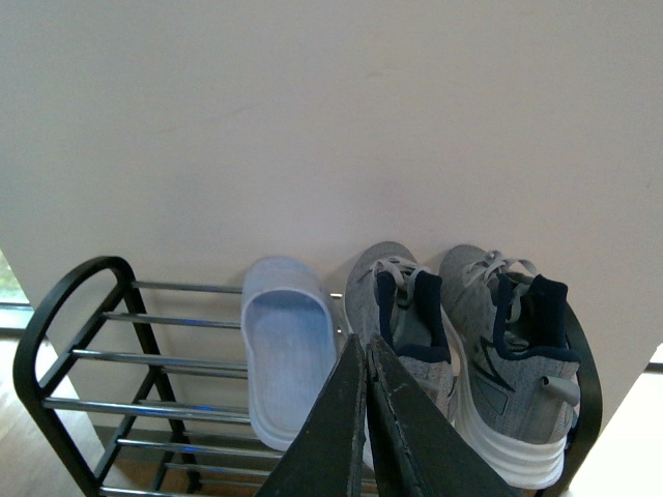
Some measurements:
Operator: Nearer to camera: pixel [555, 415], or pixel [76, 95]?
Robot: pixel [555, 415]
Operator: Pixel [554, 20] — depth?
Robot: 38.2 cm
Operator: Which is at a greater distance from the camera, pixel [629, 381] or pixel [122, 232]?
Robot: pixel [629, 381]
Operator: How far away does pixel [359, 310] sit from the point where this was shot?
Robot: 39.4 cm
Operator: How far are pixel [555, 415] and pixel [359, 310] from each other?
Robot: 18.2 cm
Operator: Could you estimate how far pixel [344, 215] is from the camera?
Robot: 49.6 cm
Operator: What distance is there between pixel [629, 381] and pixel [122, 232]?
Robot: 77.3 cm
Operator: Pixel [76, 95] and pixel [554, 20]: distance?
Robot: 48.7 cm
